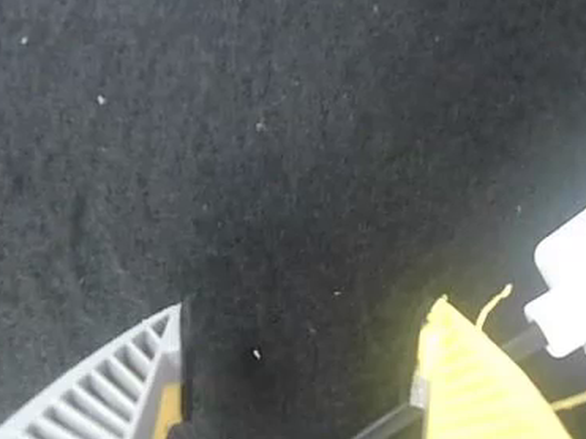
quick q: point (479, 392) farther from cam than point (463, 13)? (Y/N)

N

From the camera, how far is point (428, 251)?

0.146 metres

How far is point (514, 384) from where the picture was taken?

0.096 metres

